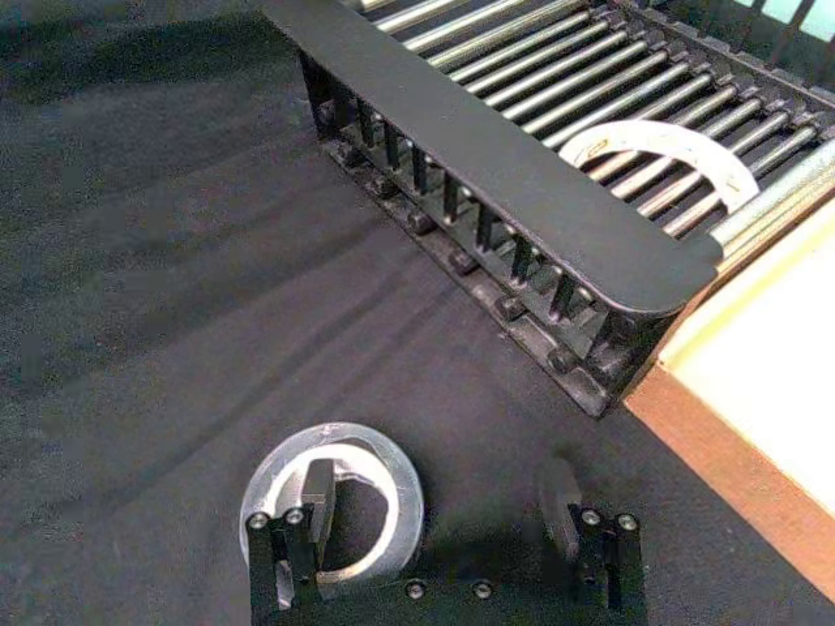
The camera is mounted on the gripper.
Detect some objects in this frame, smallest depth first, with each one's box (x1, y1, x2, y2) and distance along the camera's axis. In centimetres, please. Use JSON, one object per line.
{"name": "black metal roller rack", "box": [264, 0, 834, 416], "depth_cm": 17.4}
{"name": "white curved piece", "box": [239, 423, 424, 608], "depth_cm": 17.7}
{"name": "white curved piece", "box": [558, 120, 759, 211], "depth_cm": 24.1}

